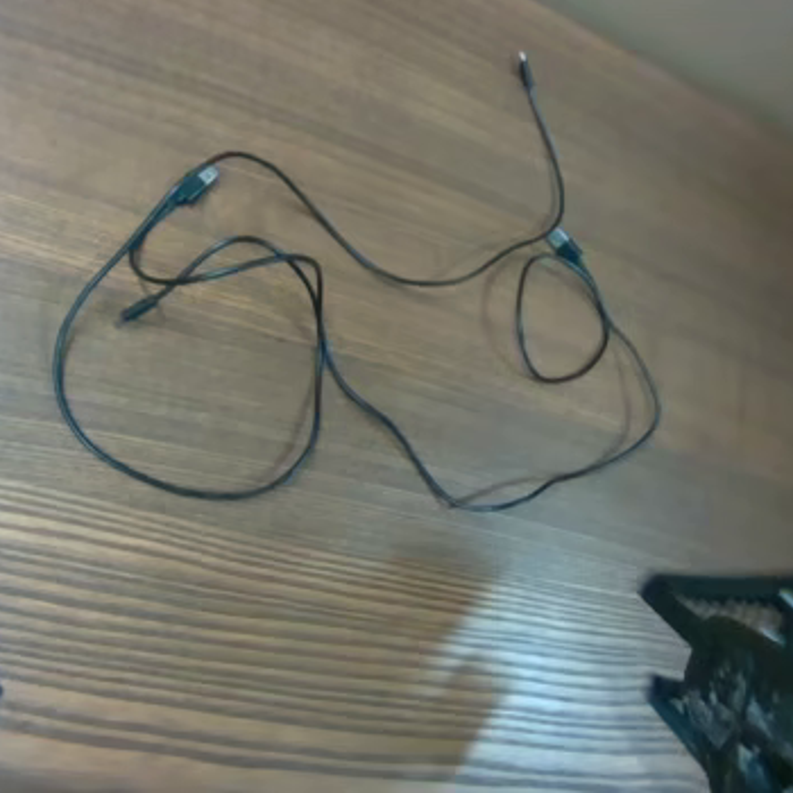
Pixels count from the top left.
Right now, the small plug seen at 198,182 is 404 millimeters from the gripper tips.
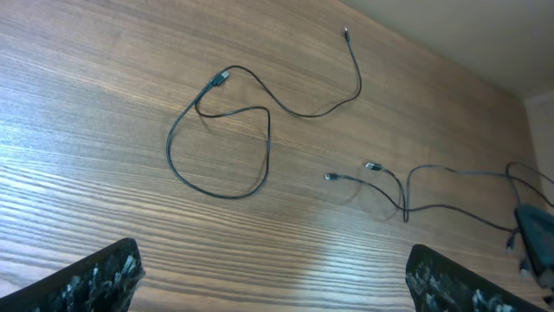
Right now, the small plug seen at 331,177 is 416 millimeters from the gripper tips.
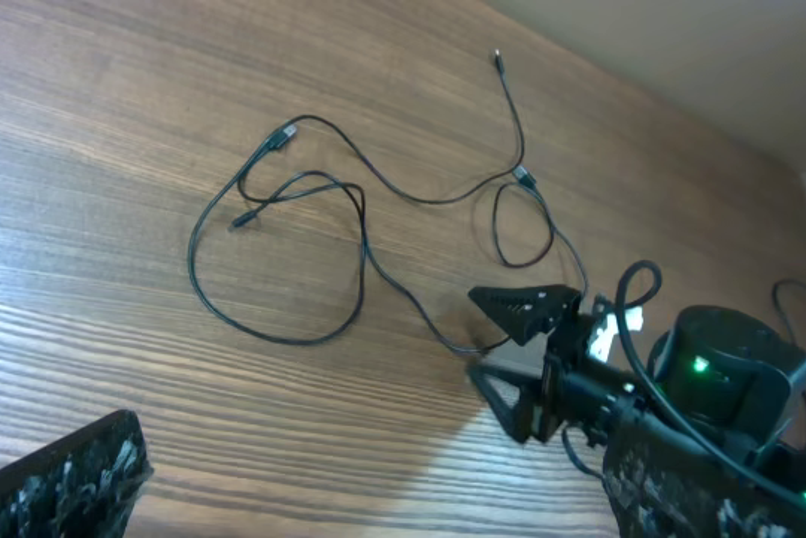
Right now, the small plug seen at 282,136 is 402 millimeters from the gripper tips.
